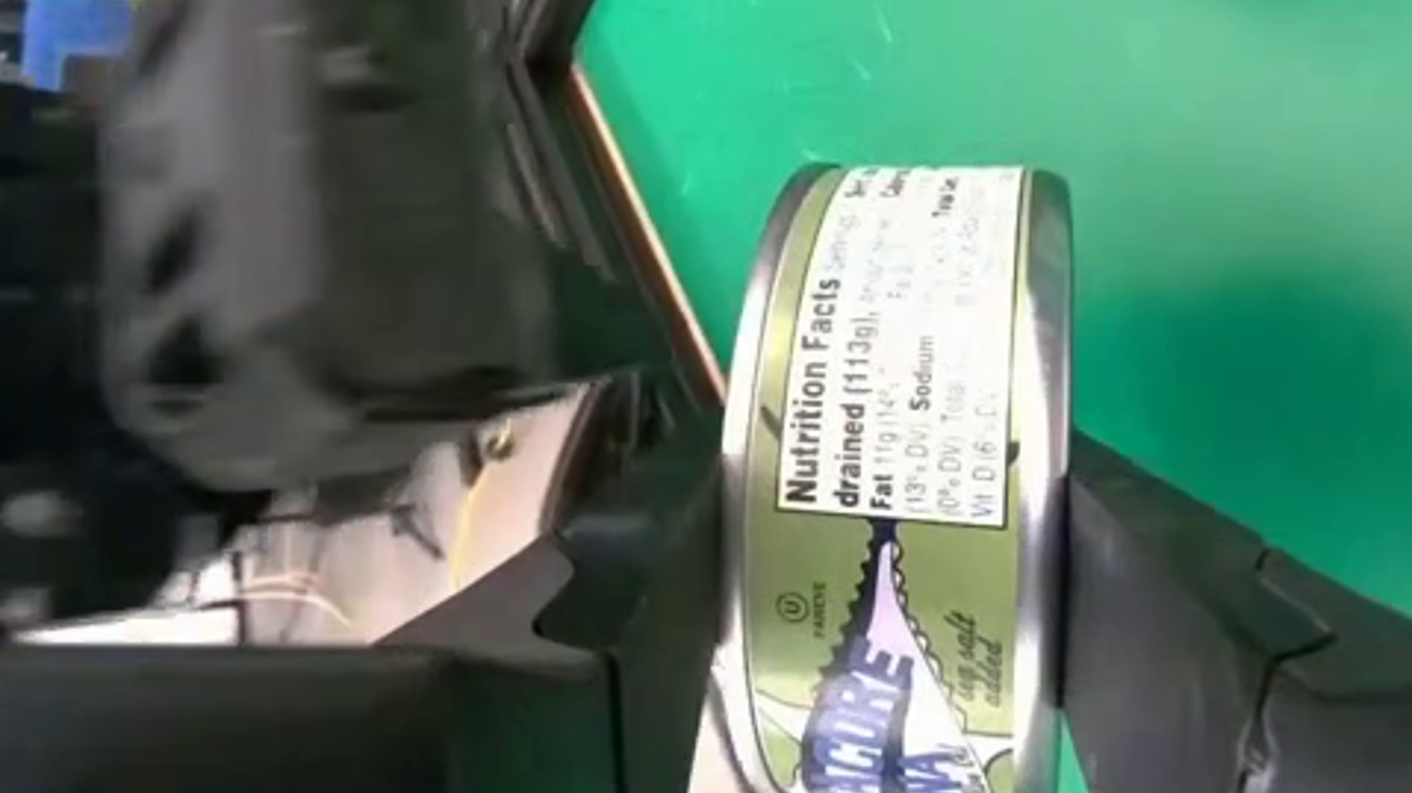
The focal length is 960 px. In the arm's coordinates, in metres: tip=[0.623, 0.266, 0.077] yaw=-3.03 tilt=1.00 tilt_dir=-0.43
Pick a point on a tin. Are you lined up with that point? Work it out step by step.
Tin: at (894, 487)
Spot straight below the gripper: (1248, 429)
Error right in the image ≈ 0.017 m (as if seen from straight overhead; perspective puts the point's pixel left of the landing spot)
Error up in the image ≈ -0.002 m
Image right, in the arm's axes = (cos(yaw), sin(yaw)) = (cos(-3.03), sin(-3.03)) = (-0.994, -0.111)
Image up, in the arm's axes = (-sin(yaw), cos(yaw)) = (0.111, -0.994)
Move = error right × image right + error up × image up = 0.017 × (-0.994, -0.111) + (-0.002) × (0.111, -0.994) = (-0.017, 0.000) m
New position = tip + move = (0.623, 0.266) + (-0.017, 0.000) = (0.606, 0.266) m
Length of the move = √((-0.017)² + 0.000²) = 0.017 m
Lined up (within 0.02 m)? 0.017 < 0.02, so yes
